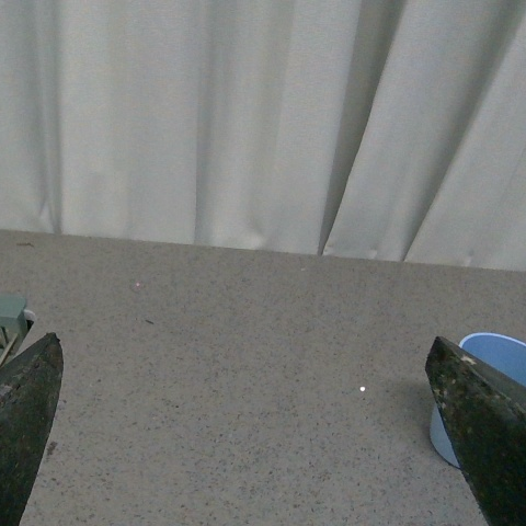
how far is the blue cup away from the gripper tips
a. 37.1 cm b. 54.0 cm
a.
